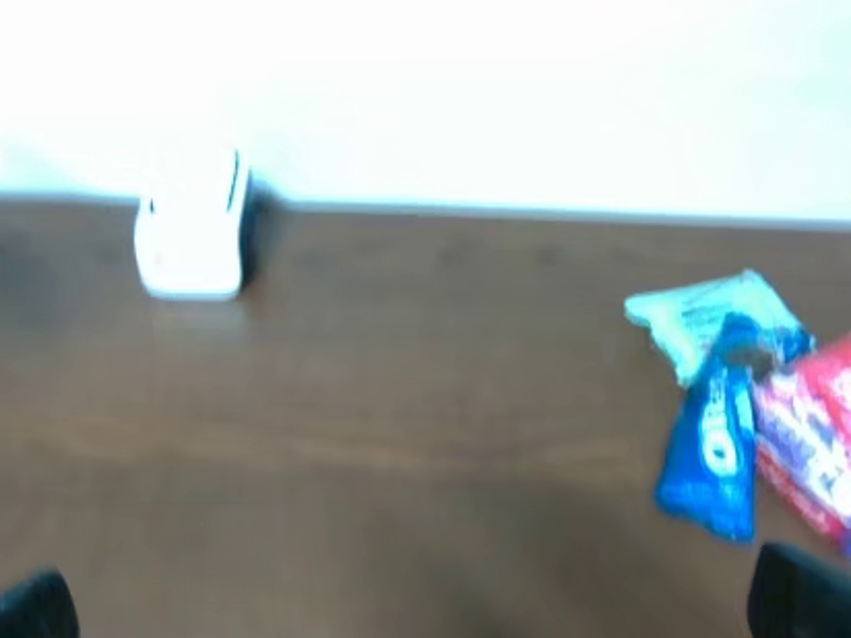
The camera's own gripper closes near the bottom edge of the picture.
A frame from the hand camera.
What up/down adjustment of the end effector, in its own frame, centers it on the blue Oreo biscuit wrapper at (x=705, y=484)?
166 millimeters down
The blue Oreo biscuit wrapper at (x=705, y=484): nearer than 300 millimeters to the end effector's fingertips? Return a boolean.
False
